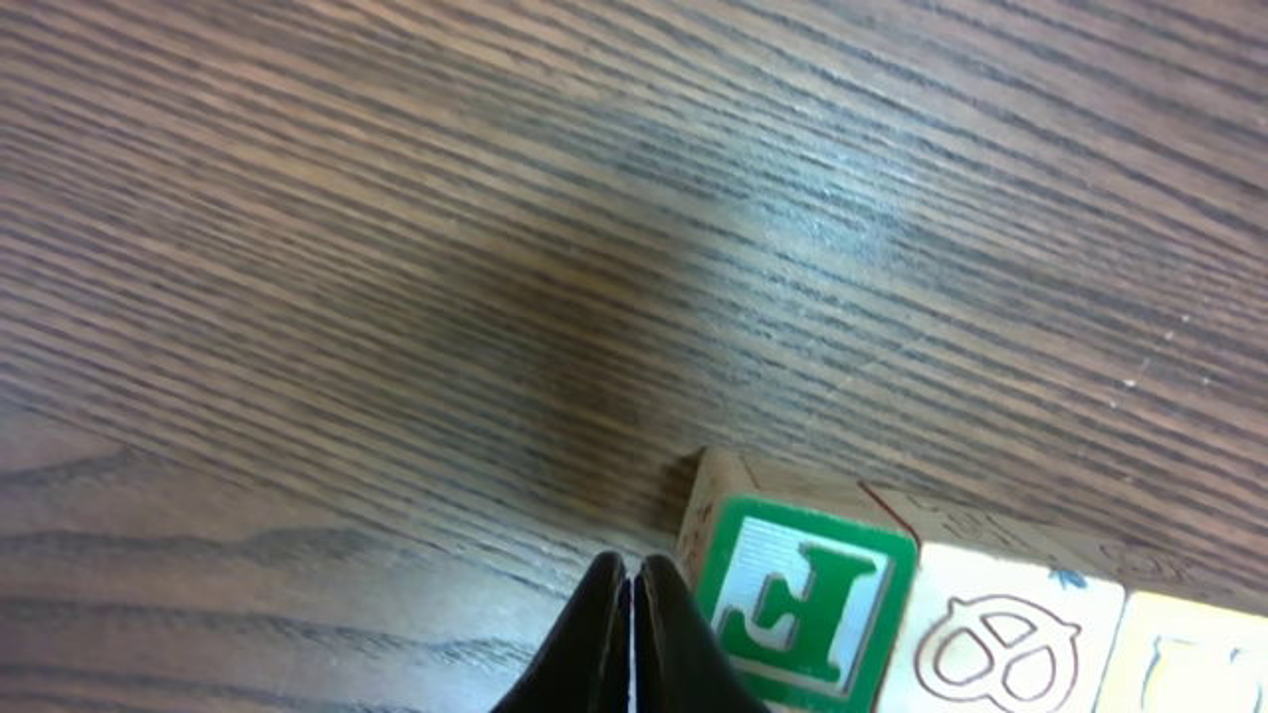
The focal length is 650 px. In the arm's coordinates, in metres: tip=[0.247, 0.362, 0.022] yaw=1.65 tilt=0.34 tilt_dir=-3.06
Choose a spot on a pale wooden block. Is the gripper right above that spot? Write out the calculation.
Pale wooden block: pixel (1191, 644)
Spot straight below the gripper: (628, 521)
Error right in the picture ≈ 0.080 m
Error up in the picture ≈ -0.005 m
Picture right, in the arm's axes = (cos(yaw), sin(yaw)) = (cos(1.65), sin(1.65)) = (-0.079, 0.997)
Picture up, in the arm's axes = (-sin(yaw), cos(yaw)) = (-0.997, -0.079)
Move = error right × picture right + error up × picture up = 0.080 × (-0.079, 0.997) + (-0.005) × (-0.997, -0.079) = (-0.001, 0.080) m
Target = tip + move = (0.247, 0.362) + (-0.001, 0.080) = (0.246, 0.442) m
Length of the move = √((-0.001)² + 0.080²) = 0.080 m
Lined up (within 0.02 m)? 0.080 ≥ 0.02, so no
